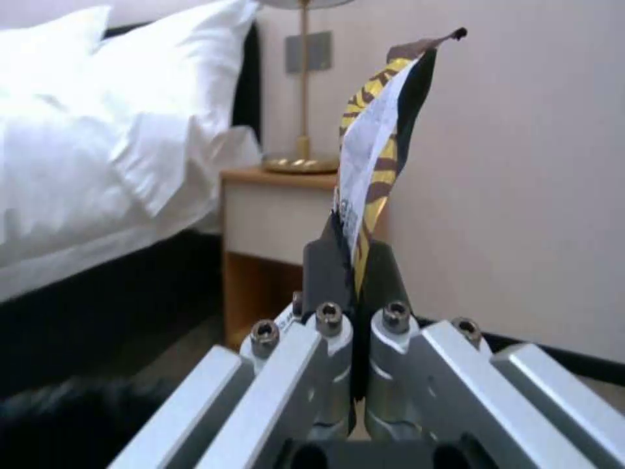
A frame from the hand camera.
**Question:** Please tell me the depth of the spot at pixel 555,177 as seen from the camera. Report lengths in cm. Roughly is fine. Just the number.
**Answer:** 88

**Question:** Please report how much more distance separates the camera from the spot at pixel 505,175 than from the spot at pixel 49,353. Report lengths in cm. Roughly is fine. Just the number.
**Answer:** 34

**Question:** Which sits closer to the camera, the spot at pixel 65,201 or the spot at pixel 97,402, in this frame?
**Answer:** spot at pixel 97,402

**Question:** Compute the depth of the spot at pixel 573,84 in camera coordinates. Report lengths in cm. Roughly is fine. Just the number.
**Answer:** 83

